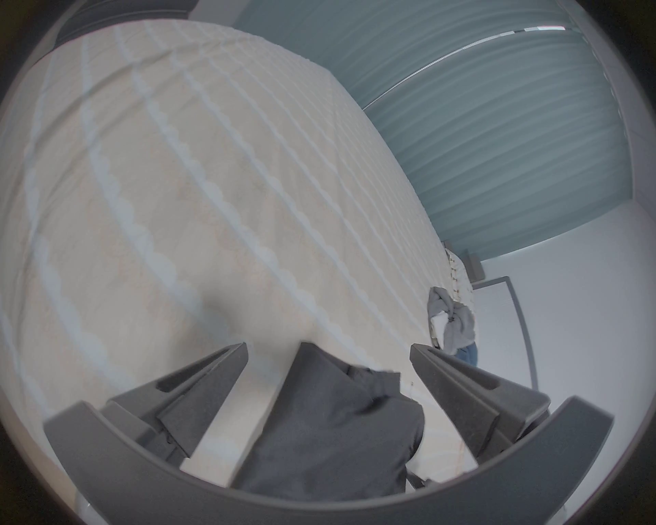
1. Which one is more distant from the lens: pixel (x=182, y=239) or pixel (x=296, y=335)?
I'd go with pixel (x=296, y=335).
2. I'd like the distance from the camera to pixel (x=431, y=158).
I'd say 1.080 meters.
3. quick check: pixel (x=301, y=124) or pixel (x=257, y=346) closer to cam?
Pixel (x=257, y=346) is closer.
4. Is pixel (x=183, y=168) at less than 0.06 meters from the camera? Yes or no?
no
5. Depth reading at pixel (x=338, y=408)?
Its depth is about 0.148 meters.
